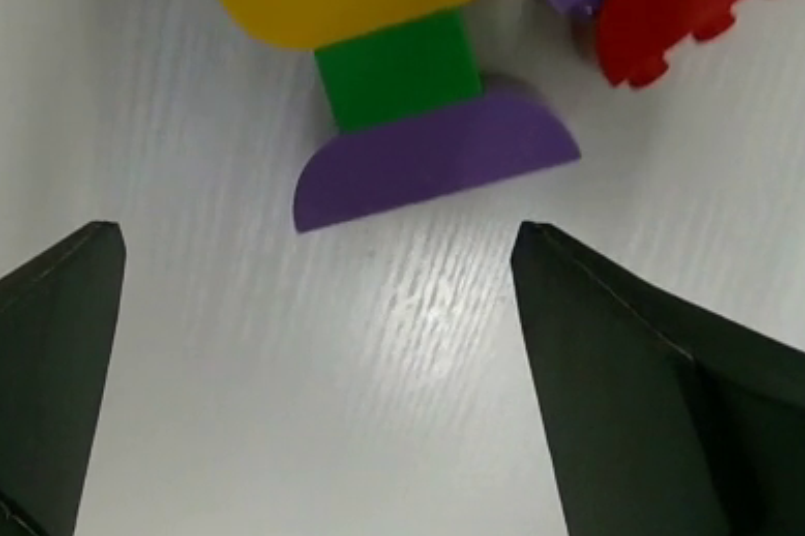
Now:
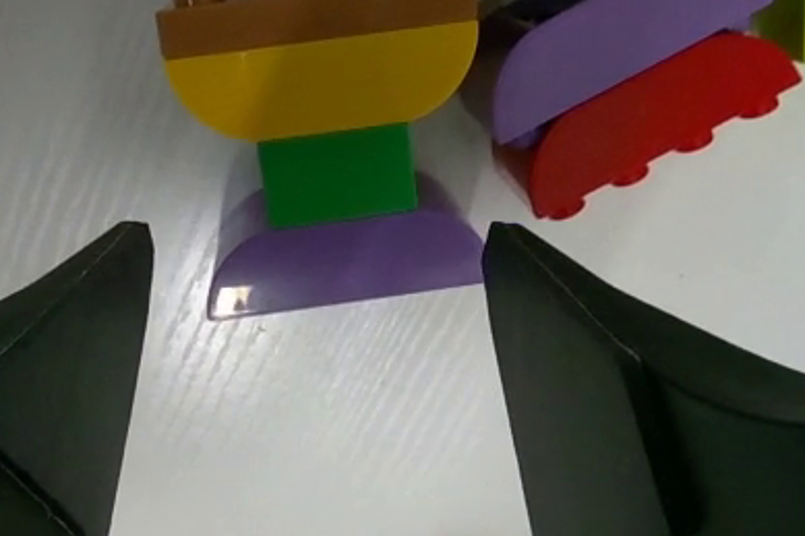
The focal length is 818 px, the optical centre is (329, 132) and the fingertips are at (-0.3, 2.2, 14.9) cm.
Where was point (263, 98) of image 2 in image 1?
[310, 6]
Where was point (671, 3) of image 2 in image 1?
out of view
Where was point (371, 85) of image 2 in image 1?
out of view
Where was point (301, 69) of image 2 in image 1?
out of view
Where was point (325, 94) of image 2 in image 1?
out of view
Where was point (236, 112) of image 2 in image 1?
[288, 24]
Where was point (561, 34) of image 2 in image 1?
out of view
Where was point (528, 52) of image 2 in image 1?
out of view
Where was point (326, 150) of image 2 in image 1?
[380, 48]
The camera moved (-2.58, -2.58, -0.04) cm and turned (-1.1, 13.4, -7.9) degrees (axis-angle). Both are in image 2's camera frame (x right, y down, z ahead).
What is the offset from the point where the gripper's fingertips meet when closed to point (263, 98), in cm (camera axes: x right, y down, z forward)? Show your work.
Match in image 1: (310, 6)
Lens distortion: small
With the camera's turn undone = (310, 6) rotated by (1.1, -13.4, 7.9) degrees = (134, -29)
Parallax in x = 134 - 263 = -129 px
Pixels from centre = 134 - 329 = -195 px
Depth = (focal length * move right - pixels from centre * move ahead) / parallax = (818 * (-2.58) - (-195) * (-0.04)) / (-129) = (-2110.44 - 7.8) / (-129) = -2118.24 / (-129) = 16.4 cm
Right of the camera = (x - centre x) * depth / focal length = (263 - 329) * 16.4 / 818 = -1.3 cm
Down from the camera = (y - centre y) * depth / focal length = (98 - 132) * 16.4 / 818 = -0.7 cm
Offset = (right, down, depth) - fingertips = (-1.3, -0.7, 16.4) - (-0.3, 2.2, 14.9) = (-1.0, -2.9, 1.5) cm
Would the fingertips close on that exact spot? no
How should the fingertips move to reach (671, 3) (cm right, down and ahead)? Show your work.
Match in image 1: out of view, so can't triangulate
Estimated depth: about 16.6 cm
Right of the camera = (x - centre x) * depth / focal length = (671 - 329) * 16.6 / 818 = 6.9 cm
Down from the camera = (y - centre y) * depth / focal length = (3 - 132) * 16.6 / 818 = -2.6 cm
Offset = (right, down, depth) - fingertips = (6.9, -2.6, 16.6) - (-0.3, 2.2, 14.9) = (7.2, -4.8, 1.7) cm
Would the fingertips close on that exact spot? no
